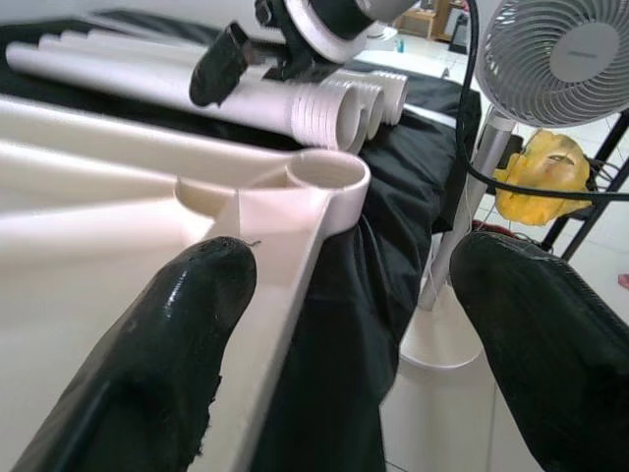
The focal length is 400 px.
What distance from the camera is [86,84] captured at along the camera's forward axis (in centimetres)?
37.6

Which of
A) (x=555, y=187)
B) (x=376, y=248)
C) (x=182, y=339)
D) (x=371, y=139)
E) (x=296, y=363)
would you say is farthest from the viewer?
(x=555, y=187)

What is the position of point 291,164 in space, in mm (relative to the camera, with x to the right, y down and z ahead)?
(-17, -44, 253)

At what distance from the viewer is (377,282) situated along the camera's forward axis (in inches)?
8.86

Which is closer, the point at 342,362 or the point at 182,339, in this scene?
the point at 182,339

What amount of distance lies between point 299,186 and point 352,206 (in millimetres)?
36

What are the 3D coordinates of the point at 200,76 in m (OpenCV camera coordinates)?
(-0.081, -0.108, 0.271)

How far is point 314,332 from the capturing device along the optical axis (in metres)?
0.187

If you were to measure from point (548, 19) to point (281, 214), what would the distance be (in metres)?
0.463

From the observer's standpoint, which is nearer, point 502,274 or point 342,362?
point 502,274

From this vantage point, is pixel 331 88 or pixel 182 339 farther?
pixel 331 88

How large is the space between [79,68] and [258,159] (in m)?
0.246

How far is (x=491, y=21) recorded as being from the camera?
51.1 cm

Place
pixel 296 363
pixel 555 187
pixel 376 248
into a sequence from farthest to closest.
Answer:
pixel 555 187 → pixel 376 248 → pixel 296 363

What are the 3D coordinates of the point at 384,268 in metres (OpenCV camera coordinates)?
(0.039, 0.020, 0.236)

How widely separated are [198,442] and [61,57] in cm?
43.8

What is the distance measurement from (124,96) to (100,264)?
0.251 meters

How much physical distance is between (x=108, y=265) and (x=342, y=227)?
131 millimetres

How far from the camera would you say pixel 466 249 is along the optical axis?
9.7 cm

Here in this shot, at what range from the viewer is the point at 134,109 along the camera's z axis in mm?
353

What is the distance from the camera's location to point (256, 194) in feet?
0.722

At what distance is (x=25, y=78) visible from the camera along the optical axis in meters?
0.399

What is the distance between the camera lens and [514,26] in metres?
0.499
